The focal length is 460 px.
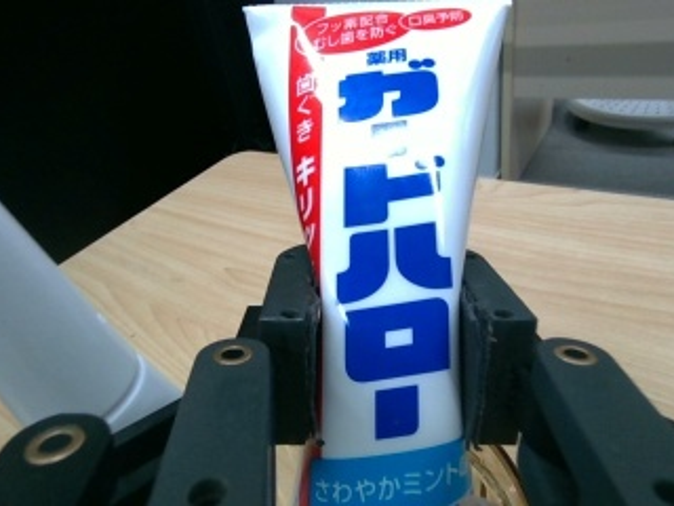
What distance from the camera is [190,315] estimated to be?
1.027 feet

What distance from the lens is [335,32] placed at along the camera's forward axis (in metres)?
0.08

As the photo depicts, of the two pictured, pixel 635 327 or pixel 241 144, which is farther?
pixel 241 144

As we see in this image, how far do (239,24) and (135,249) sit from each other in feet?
3.38

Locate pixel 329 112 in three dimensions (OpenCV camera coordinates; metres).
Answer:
(-0.001, -0.025, 0.082)

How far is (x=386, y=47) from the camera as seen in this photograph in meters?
0.08

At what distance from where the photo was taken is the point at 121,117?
4.087 feet

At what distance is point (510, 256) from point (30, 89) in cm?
118.7

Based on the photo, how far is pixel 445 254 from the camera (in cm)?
8.2

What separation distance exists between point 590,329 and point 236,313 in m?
0.21

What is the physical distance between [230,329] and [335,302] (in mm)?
224

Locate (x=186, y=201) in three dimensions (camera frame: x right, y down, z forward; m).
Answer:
(-0.151, -0.052, 0.459)

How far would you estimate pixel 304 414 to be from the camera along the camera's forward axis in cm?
7.9

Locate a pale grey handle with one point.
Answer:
[5,306]

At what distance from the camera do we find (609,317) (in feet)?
0.81

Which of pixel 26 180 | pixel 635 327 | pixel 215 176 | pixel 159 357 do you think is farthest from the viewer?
pixel 26 180

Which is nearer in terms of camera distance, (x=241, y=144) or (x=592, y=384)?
(x=592, y=384)

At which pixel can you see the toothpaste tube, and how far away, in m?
(386, 243), 0.082 m

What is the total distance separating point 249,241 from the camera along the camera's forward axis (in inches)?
14.80
